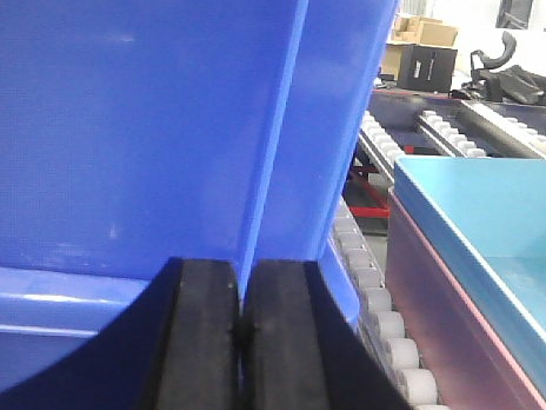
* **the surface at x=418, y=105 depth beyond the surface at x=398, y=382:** 92 cm
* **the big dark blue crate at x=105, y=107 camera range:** 18 cm
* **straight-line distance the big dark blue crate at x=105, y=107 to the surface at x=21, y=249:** 6 cm
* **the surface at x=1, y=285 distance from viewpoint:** 20 cm
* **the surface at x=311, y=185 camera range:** 21 cm
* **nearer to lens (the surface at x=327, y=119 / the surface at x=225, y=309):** the surface at x=225, y=309
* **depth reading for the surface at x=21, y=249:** 21 cm
